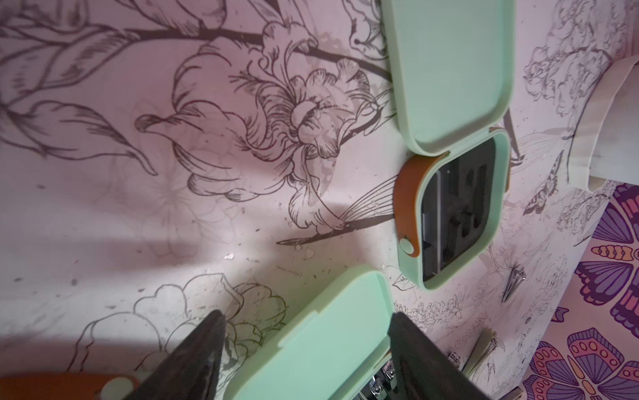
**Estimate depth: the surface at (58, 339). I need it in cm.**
8.8 cm

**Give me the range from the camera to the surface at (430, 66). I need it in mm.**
135 mm

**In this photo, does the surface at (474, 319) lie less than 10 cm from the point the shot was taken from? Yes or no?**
no

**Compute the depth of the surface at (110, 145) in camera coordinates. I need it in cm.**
7.9 cm

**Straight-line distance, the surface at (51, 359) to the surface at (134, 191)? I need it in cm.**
7.4 cm

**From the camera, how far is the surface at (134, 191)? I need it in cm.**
8.6 cm

